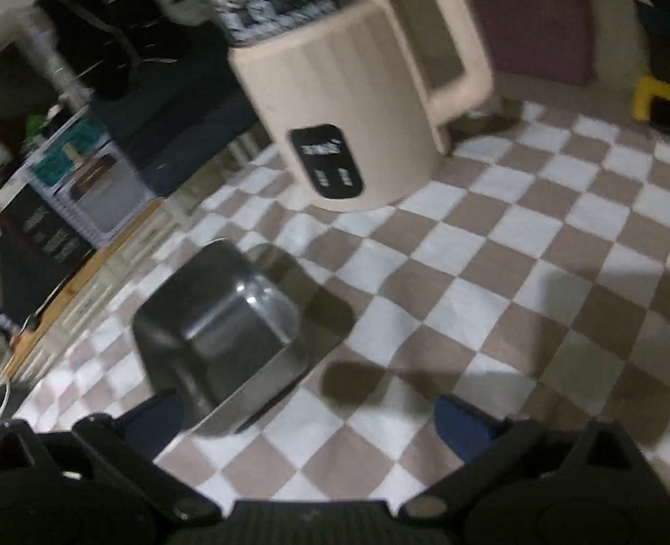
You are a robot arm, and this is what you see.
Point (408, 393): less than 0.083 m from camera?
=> Nope
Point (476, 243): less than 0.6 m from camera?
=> Yep
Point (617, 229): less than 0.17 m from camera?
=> Nope
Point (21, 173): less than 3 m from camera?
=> Yep
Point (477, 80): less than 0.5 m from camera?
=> Yep
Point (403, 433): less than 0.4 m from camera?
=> Yep
